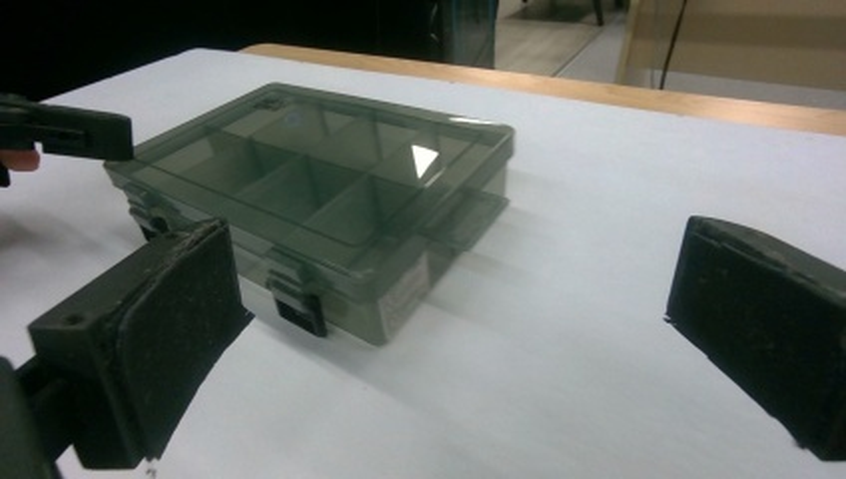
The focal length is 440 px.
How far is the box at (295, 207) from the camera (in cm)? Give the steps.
Real span ≈ 20.9 cm
Edge pixels: (107, 172), (475, 242)
Span in pixels = √((475 - 107)² + (242 - 172)²) = 375 px
Distance from the camera = focal length × real span / span in pixels = 440 × 20.9 / 375 = 24.5 cm
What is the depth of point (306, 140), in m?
0.265
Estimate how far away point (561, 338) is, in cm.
18.6
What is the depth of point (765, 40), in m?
1.165
